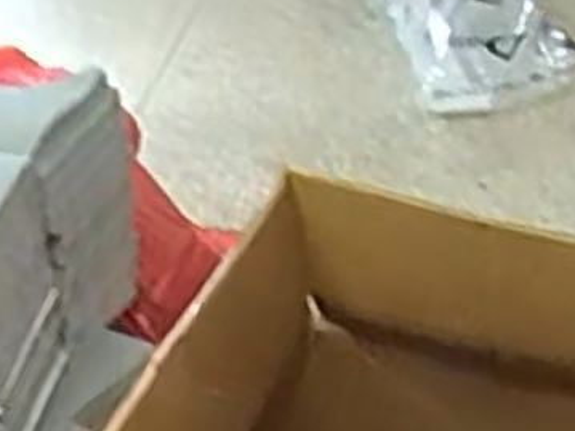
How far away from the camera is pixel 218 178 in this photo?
5.323ft

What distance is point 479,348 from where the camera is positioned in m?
0.932

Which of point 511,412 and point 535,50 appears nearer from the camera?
point 511,412

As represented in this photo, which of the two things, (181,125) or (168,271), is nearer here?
(168,271)

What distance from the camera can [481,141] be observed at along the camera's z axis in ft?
5.644

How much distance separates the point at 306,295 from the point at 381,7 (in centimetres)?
96.6

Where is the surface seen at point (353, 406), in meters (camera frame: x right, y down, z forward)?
(0.060, 0.173, 1.105)

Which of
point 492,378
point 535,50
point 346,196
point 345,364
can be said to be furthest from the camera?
point 535,50

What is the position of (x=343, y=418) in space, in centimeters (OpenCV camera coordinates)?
(5.2, 18.7, 112.1)

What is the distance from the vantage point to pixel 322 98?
1.767 m

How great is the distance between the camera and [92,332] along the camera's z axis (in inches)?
38.74

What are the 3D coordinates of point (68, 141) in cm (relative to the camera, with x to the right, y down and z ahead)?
(-16.2, -5.5, 91.7)

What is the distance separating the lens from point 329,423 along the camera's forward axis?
1.131m

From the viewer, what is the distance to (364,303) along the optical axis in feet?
3.155

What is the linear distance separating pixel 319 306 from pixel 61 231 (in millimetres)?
225

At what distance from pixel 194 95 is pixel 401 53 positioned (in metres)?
0.321

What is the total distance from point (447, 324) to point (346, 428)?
0.239m

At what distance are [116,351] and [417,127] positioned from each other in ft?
2.588

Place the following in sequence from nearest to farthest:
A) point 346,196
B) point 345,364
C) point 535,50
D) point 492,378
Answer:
point 346,196 < point 492,378 < point 345,364 < point 535,50

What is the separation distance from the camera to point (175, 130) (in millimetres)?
1836

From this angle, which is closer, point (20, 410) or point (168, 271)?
point (20, 410)

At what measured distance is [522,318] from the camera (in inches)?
34.75

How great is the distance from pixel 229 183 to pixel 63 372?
26.73 inches
